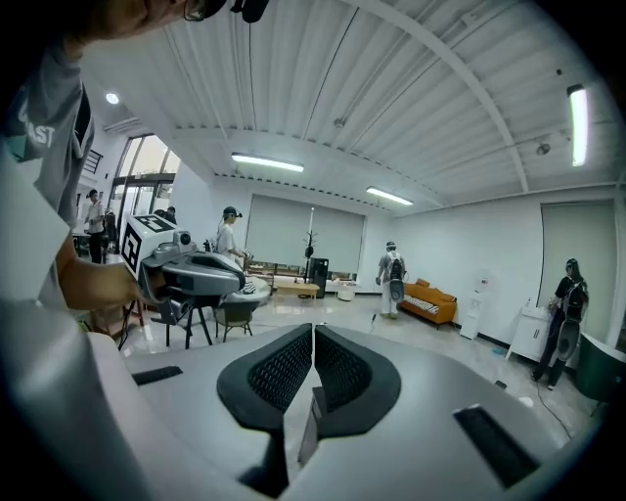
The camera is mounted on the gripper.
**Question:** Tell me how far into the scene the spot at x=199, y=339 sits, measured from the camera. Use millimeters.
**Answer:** It's 1378mm away.

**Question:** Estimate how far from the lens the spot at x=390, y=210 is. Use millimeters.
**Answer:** About 4717mm.

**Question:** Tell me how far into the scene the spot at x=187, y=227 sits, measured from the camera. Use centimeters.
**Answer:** Looks like 322.7cm.

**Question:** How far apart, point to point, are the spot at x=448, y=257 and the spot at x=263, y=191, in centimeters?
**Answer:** I get 499.1cm.

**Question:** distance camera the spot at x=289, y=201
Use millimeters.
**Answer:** Roughly 4034mm from the viewpoint.

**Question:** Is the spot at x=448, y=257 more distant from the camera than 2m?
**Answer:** yes

